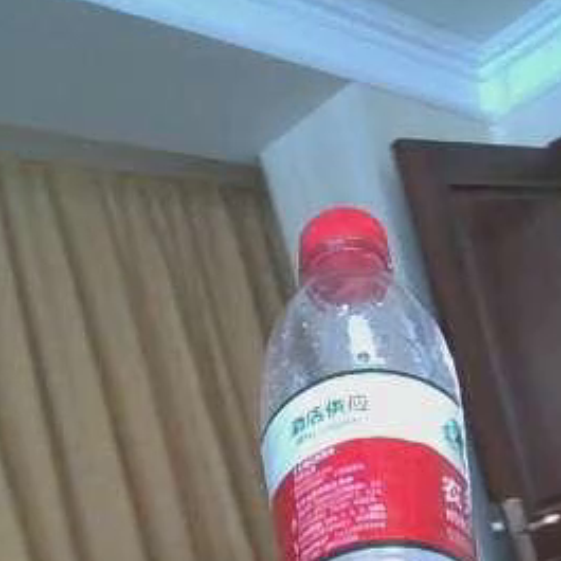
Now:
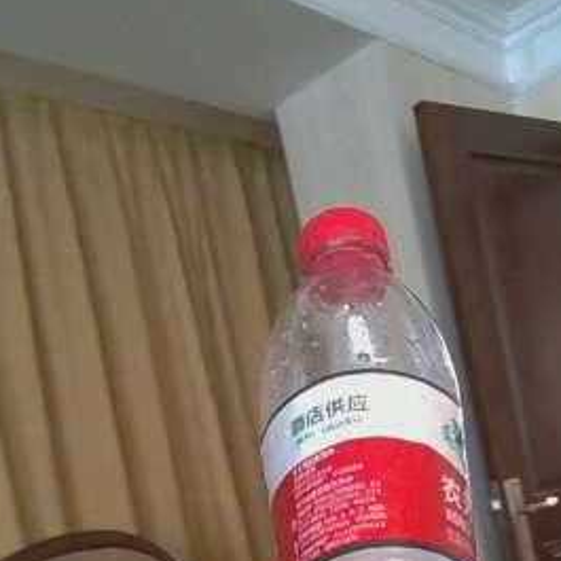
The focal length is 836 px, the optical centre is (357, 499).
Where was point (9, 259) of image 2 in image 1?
[11, 318]
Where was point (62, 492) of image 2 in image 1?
[74, 540]
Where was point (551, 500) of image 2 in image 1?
[553, 518]
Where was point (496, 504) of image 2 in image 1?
[497, 525]
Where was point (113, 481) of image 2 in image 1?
[123, 526]
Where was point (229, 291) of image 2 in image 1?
[227, 332]
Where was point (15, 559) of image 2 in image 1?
out of view
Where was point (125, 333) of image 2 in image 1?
[128, 381]
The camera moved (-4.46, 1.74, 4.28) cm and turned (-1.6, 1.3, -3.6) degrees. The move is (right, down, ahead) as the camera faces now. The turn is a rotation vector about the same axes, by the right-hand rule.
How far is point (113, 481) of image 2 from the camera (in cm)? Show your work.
Match in image 1: (123, 526)
Lens distortion: small
Corrected for the turn = (123, 526) rotated by (1.6, -1.3, 3.6) degrees = (102, 487)
Shift in x = 102 - 113 = -11 px
Pixels from centre = 102 - 357 = -255 px
Depth = (focal length · move right - pixels from centre · move ahead) / shift = (836 · (-4.46) - (-255) · 4.28) / (-11) = (-3728.56 - (-1091.4)) / (-11) = -2637.16 / (-11) = 239.7 cm
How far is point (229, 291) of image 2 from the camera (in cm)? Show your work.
Match in image 1: (227, 332)
Lens distortion: small
Corrected for the turn = (227, 332) rotated by (1.6, -1.3, 3.6) degrees = (218, 298)
Shift in x = 218 - 229 = -11 px
Pixels from centre = 218 - 357 = -139 px
Depth = (focal length · move right - pixels from centre · move ahead) / shift = (836 · (-4.46) - (-139) · 4.28) / (-11) = (-3728.56 - (-594.92)) / (-11) = -3133.64 / (-11) = 284.9 cm
